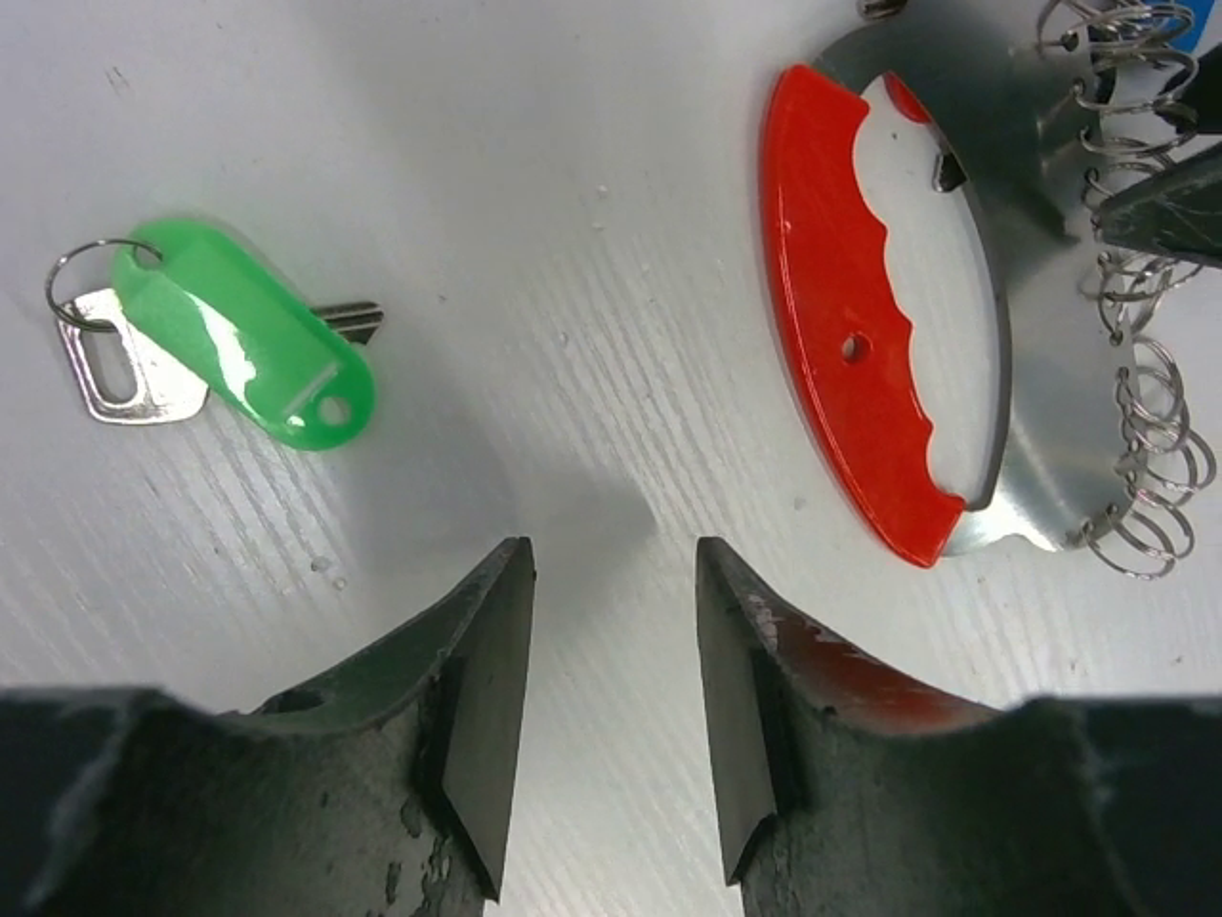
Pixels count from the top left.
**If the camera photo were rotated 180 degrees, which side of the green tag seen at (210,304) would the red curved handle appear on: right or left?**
left

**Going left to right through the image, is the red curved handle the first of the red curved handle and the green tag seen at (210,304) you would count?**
no

